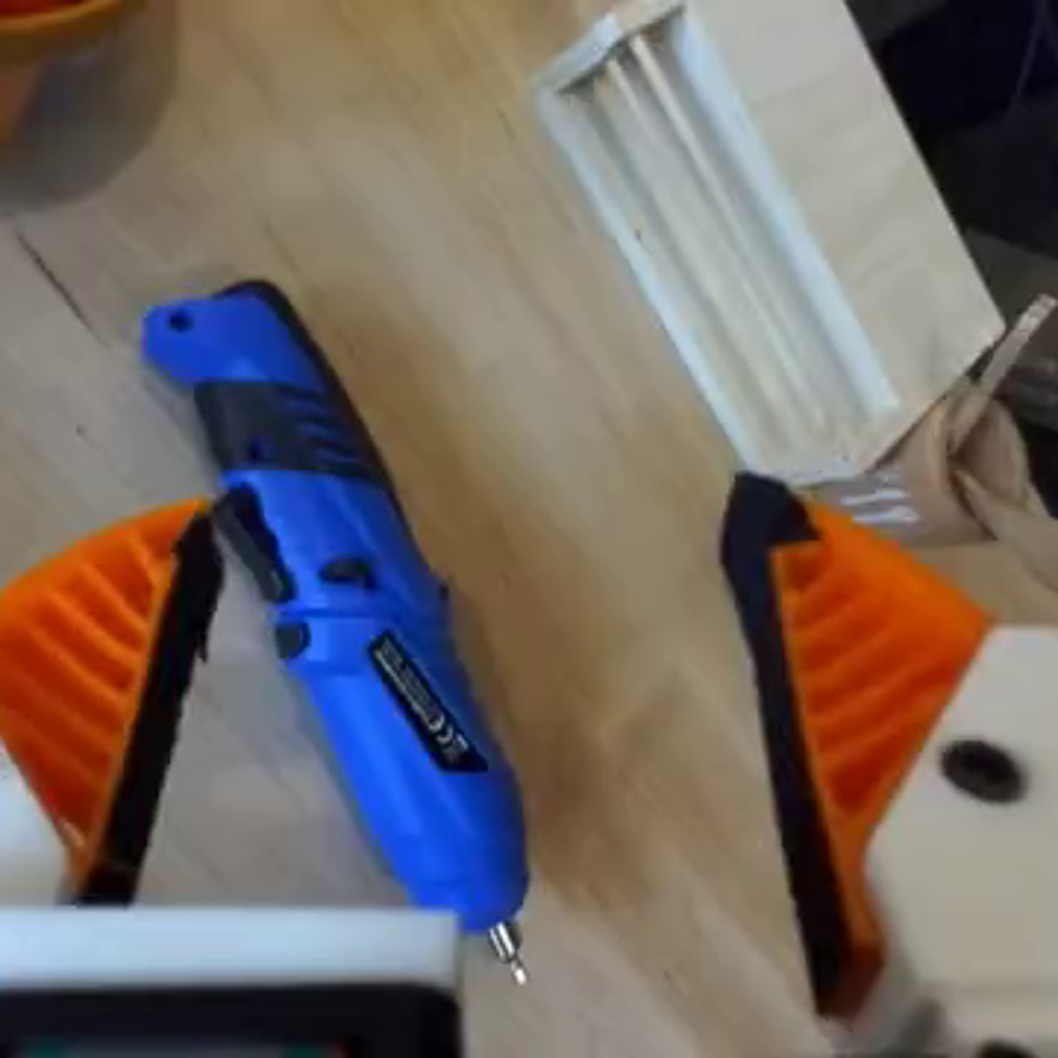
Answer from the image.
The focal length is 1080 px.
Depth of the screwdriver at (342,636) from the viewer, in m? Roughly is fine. Around 0.30 m.
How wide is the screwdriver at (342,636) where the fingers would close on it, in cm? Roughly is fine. I'd put it at 5 cm.
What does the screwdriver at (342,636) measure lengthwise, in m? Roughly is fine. It measures roughly 0.23 m.
